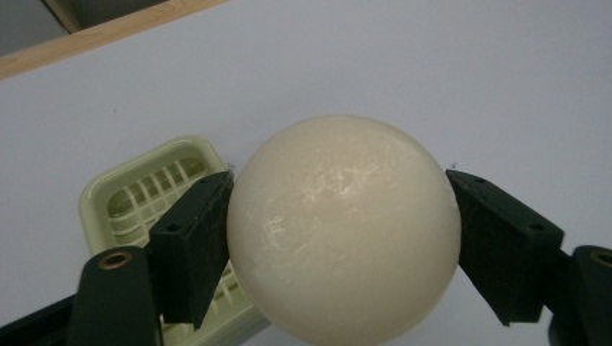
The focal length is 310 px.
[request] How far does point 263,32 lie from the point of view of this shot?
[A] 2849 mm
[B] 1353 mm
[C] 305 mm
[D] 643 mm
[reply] [C]
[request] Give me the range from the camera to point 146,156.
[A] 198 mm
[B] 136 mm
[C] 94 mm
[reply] [A]
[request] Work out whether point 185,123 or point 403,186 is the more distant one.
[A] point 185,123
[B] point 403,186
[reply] [A]
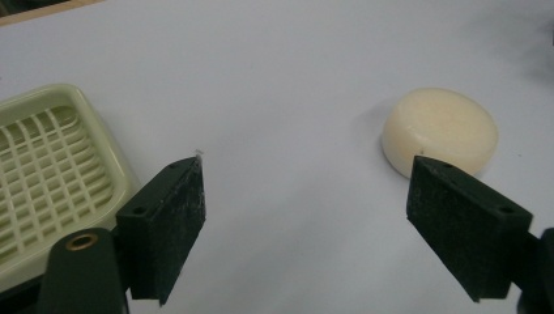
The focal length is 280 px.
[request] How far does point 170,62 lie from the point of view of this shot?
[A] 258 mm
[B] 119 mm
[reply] [A]
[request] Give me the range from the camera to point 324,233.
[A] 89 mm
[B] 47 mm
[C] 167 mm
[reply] [C]
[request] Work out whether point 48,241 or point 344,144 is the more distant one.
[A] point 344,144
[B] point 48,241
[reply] [A]
